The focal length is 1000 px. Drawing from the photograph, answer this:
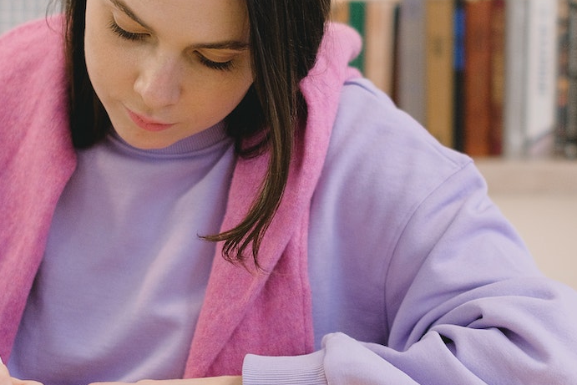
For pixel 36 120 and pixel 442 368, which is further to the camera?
pixel 36 120

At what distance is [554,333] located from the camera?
877 millimetres

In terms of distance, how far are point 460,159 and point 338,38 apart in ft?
0.66

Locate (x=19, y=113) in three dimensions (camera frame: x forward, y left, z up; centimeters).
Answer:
(107, 29, 9)

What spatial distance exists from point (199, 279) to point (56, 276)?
15 centimetres

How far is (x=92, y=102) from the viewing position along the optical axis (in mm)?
1049

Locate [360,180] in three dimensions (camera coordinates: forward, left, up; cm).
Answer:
(103, -7, 1)

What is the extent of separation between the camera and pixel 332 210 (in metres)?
1.04

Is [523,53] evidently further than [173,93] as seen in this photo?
Yes

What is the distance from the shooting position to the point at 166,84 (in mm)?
842

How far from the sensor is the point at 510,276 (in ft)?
3.08

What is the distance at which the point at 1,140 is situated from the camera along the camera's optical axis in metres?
1.06

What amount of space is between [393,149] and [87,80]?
1.08ft

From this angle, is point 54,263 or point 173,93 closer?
point 173,93

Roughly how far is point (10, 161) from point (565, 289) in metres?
0.58

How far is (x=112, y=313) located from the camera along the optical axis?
1046mm

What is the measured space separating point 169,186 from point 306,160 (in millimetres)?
159

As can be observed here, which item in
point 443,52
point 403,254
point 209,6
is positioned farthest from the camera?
point 443,52

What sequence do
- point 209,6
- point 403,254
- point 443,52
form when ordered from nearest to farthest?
point 209,6
point 403,254
point 443,52

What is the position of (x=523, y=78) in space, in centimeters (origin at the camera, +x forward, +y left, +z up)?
(160, -37, 18)

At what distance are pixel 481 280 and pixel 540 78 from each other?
0.74 metres

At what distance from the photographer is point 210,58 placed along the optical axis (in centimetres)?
85

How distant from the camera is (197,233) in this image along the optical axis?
1.04 meters
